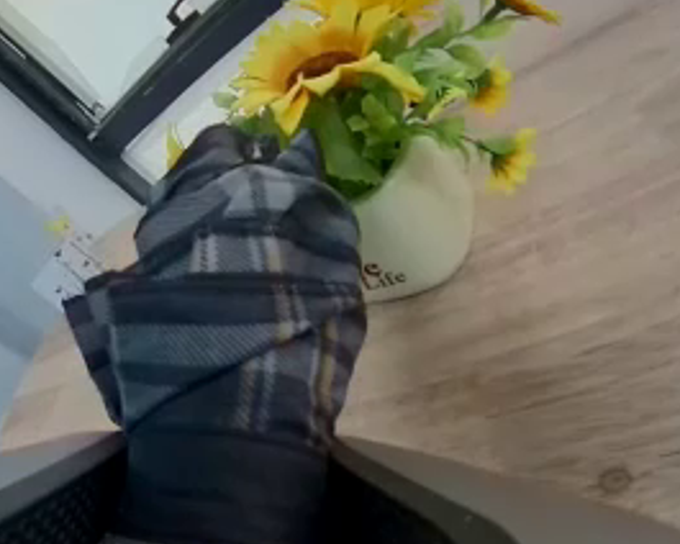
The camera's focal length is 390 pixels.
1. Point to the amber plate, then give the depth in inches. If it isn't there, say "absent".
absent
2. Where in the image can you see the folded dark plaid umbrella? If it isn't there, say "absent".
x=232, y=301
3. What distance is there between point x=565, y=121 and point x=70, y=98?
roughly 45 inches
